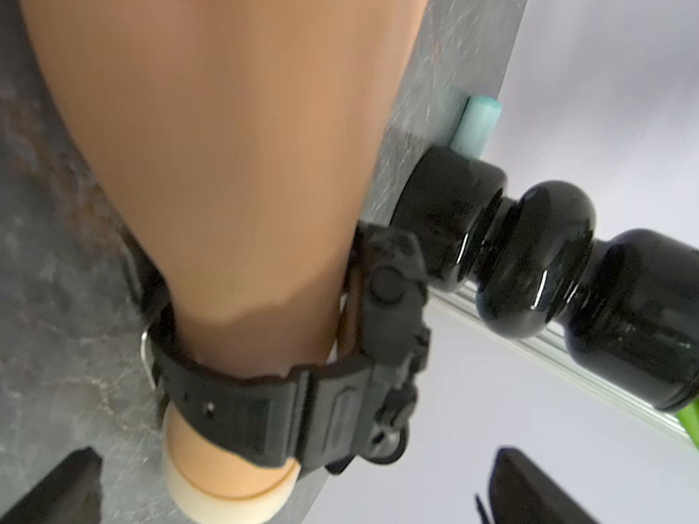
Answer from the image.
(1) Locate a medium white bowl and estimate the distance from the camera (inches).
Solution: Not in the image
(2) What depth does the camera see the spot at pixel x=536, y=67 at? No need to be exact.
Solution: 18 in
(3) What's the distance between the black vase at x=563, y=278 and the spot at pixel x=444, y=454? No need to be exact.
Solution: 15 in
